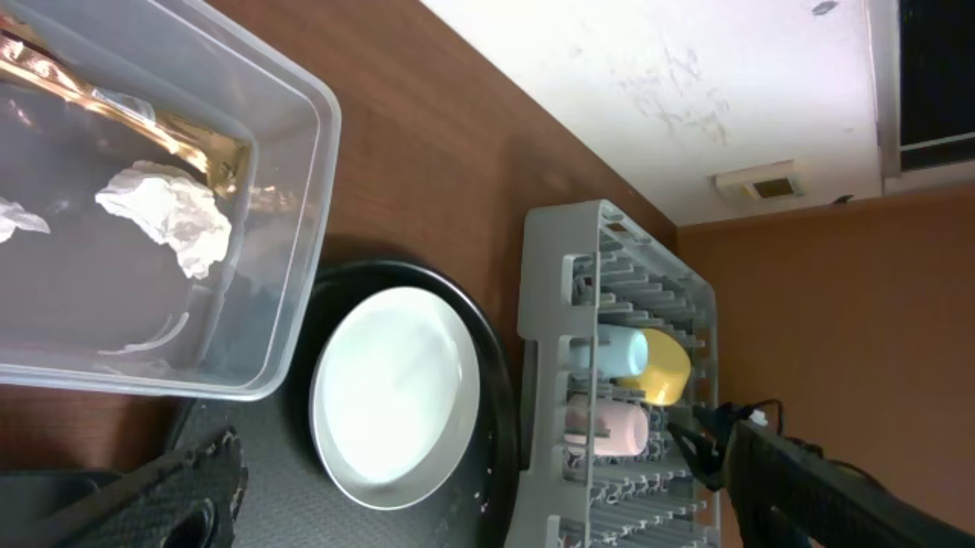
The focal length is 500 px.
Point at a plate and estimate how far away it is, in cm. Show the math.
Location: (398, 379)
Endpoints: (383, 509), (406, 287)
Size in pixels = sqrt((406 - 383)**2 + (509 - 287)**2) = 223 px
Actual size ~ 18.7 cm
Distance from the camera = focal length * actual size / size in pixels = 500 * 18.7 / 223 = 41.9 cm
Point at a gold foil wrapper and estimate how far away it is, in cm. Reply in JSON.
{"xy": [210, 151], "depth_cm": 30.9}
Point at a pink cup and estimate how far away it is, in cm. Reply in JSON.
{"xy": [620, 417], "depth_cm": 57.6}
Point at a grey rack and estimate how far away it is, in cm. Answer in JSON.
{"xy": [573, 297], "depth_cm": 57.9}
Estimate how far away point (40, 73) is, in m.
0.240
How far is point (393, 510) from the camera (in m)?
0.434
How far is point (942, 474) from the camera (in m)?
0.766
